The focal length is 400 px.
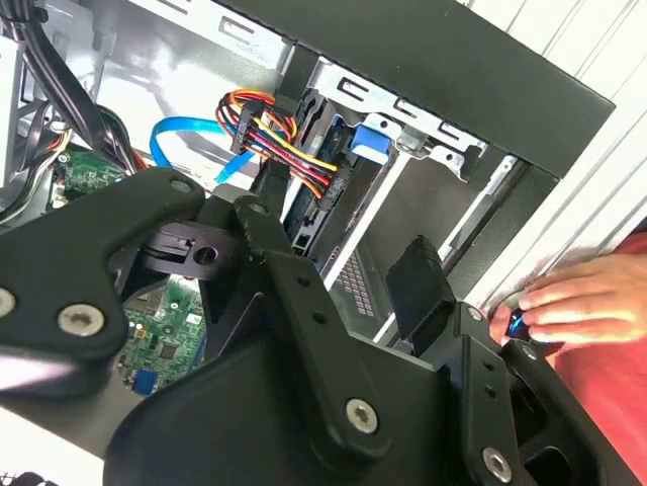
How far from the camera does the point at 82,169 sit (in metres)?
0.312

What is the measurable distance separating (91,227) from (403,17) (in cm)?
12.3

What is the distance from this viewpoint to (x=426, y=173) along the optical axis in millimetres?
281

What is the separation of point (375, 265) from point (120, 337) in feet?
0.863

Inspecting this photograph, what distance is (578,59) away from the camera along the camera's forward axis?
329 mm

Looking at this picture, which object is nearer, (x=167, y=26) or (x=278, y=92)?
(x=278, y=92)

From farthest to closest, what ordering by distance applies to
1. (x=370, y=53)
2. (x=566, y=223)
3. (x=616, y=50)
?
(x=566, y=223) → (x=616, y=50) → (x=370, y=53)

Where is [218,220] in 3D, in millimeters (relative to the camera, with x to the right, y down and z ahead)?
(-27, -6, 106)

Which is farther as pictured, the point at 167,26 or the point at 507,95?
the point at 167,26

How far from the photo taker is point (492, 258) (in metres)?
0.199

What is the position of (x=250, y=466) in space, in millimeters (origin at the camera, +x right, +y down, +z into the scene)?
(-10, 32, 56)

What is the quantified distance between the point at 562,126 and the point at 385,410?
0.156 m

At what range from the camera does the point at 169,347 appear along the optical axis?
42.0 cm

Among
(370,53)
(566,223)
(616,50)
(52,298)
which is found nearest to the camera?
(52,298)

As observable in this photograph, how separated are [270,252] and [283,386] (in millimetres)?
34

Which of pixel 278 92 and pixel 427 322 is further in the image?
pixel 278 92

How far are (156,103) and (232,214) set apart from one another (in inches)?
9.71

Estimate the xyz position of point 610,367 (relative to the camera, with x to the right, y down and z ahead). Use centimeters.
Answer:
(44.2, 19.2, 60.7)

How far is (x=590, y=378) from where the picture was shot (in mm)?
633

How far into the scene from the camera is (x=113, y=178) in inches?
12.55

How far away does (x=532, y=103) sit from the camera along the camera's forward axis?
0.526ft

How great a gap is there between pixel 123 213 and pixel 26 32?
5.34 inches

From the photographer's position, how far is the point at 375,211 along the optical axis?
200 mm
